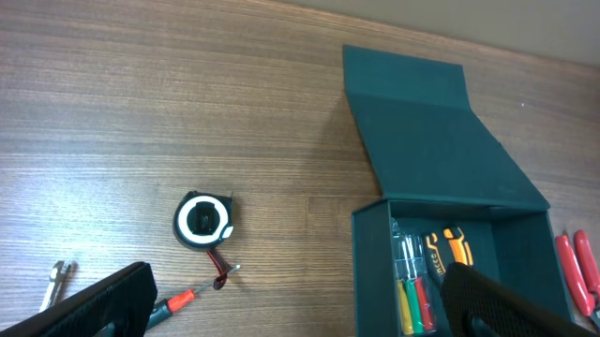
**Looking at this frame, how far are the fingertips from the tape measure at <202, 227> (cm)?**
21.0 centimetres

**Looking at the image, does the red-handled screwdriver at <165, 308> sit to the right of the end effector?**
no

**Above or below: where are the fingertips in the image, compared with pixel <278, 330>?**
above

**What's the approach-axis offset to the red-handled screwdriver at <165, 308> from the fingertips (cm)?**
12.0 centimetres

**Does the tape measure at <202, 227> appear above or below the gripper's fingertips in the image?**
above

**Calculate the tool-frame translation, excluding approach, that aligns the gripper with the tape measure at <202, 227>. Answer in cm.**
left 9.1 centimetres, down 10.2 centimetres

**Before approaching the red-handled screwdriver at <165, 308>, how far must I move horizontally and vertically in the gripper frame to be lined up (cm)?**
left 12.2 centimetres, down 16.2 centimetres

